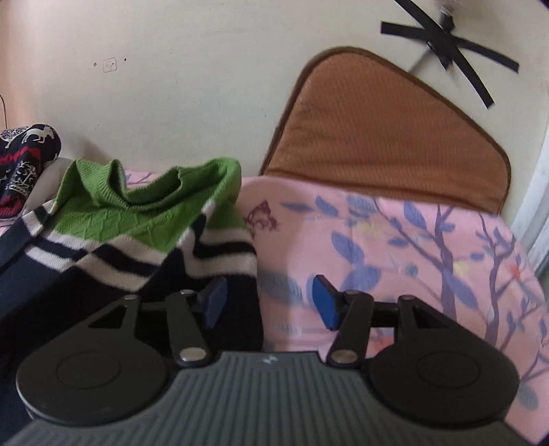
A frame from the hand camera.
Query: The surface at 142,167 and the surface at 423,256: which is further from the camera?
Result: surface at 142,167
Query: The surface at 300,245 and the surface at 303,319: which is further from the camera?
Result: surface at 300,245
Query: The surface at 407,291 and the surface at 264,9: which is further from the camera?
Result: surface at 264,9
Query: How far away from the viewer does the surface at 193,335 sit in cm? Number only.
Result: 6.4
Query: How far is the surface at 303,319 from the surface at 193,335 in cm? Number only.
Result: 10.6
Query: Estimate the true distance between the surface at 407,291 and the surface at 264,9. I need it in cm. Number only.
Result: 34.1
